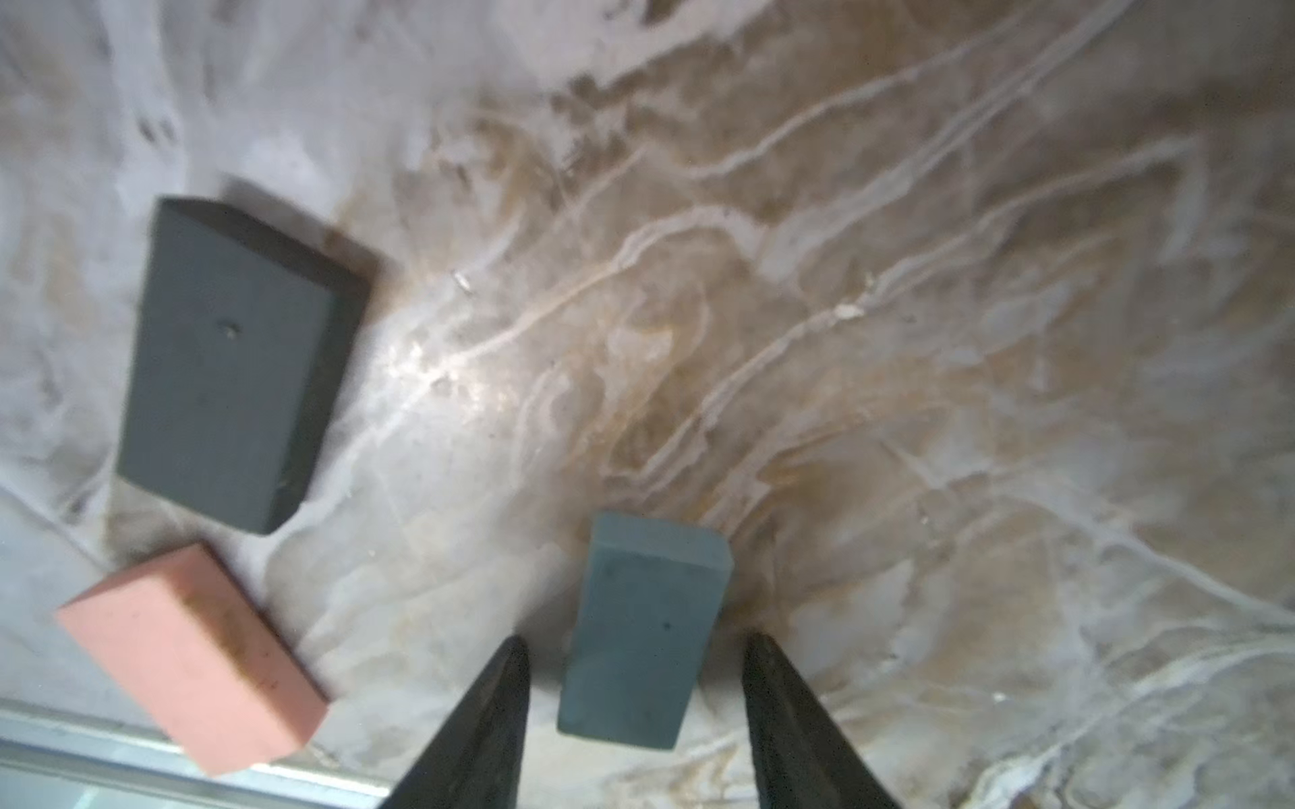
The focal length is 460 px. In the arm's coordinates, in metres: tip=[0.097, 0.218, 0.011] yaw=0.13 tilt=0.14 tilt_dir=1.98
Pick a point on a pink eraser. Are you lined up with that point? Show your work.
Pink eraser: at (192, 659)
Where the gripper would land: (641, 661)
Gap right in the image ≈ -0.084 m
Gap up in the image ≈ 0.008 m
Image right, in the arm's axes = (cos(yaw), sin(yaw)) = (cos(0.13), sin(0.13)) = (0.992, 0.130)
Image up, in the arm's axes = (-sin(yaw), cos(yaw)) = (-0.130, 0.992)
Move = gap right · image right + gap up · image up = -0.084 · (0.992, 0.130) + 0.008 · (-0.130, 0.992) = (-0.084, -0.003) m
Target = tip + move = (0.097, 0.218) + (-0.084, -0.003) = (0.013, 0.215) m
Distance to move = √((-0.084)² + (-0.003)²) = 0.084 m
Lined up (within 0.02 m)? 0.084 ≥ 0.02, so no
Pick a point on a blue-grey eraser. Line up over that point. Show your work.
Blue-grey eraser: at (644, 630)
Where the gripper would land: (641, 661)
Gap right in the image ≈ 0.001 m
Gap up in the image ≈ 0.016 m
Image right, in the arm's axes = (cos(yaw), sin(yaw)) = (cos(0.13), sin(0.13)) = (0.992, 0.130)
Image up, in the arm's axes = (-sin(yaw), cos(yaw)) = (-0.130, 0.992)
Move = gap right · image right + gap up · image up = 0.001 · (0.992, 0.130) + 0.016 · (-0.130, 0.992) = (-0.001, 0.016) m
Target = tip + move = (0.097, 0.218) + (-0.001, 0.016) = (0.096, 0.234) m
Distance to move = √((-0.001)² + 0.016²) = 0.016 m
Lined up before the move (within 0.02 m)? 0.016 < 0.02, so yes
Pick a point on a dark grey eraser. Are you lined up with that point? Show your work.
Dark grey eraser: at (223, 365)
Where the gripper would land: (641, 661)
Gap right in the image ≈ -0.061 m
Gap up in the image ≈ 0.061 m
Image right, in the arm's axes = (cos(yaw), sin(yaw)) = (cos(0.13), sin(0.13)) = (0.992, 0.130)
Image up, in the arm's axes = (-sin(yaw), cos(yaw)) = (-0.130, 0.992)
Move = gap right · image right + gap up · image up = -0.061 · (0.992, 0.130) + 0.061 · (-0.130, 0.992) = (-0.068, 0.053) m
Target = tip + move = (0.097, 0.218) + (-0.068, 0.053) = (0.029, 0.271) m
Distance to move = √((-0.068)² + 0.053²) = 0.086 m
Lined up (within 0.02 m)? 0.086 ≥ 0.02, so no
